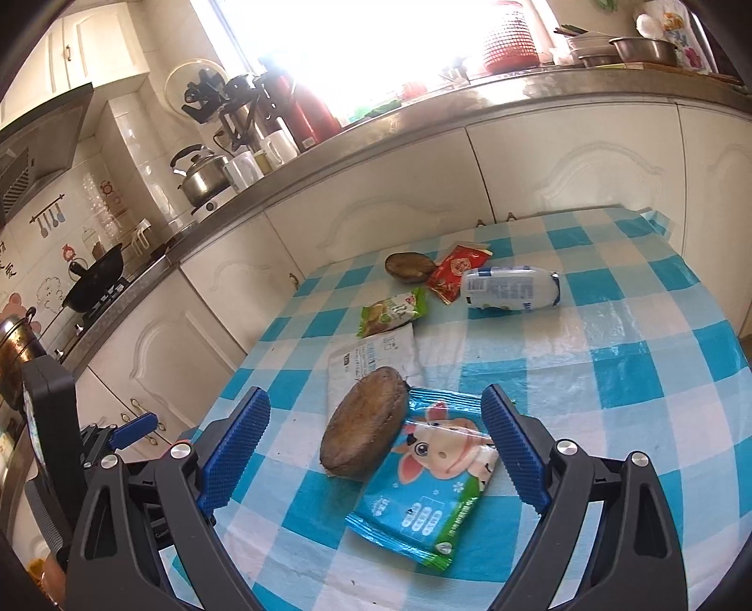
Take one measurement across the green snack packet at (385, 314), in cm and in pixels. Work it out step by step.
Real size ≈ 7.9 cm
Edge pixels: (360, 324), (425, 300)
Apparent size = sqrt((425 - 360)^2 + (324 - 300)^2) = 69 px
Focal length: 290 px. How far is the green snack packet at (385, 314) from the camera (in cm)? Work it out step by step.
Depth = focal length * real size / apparent size = 290 * 7.9 / 69 = 33.2 cm
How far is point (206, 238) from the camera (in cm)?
59.1
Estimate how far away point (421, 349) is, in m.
0.274
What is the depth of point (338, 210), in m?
0.487
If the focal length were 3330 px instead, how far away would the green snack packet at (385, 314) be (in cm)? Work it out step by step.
Depth = focal length * real size / apparent size = 3330 * 7.9 / 69 = 381.3 cm
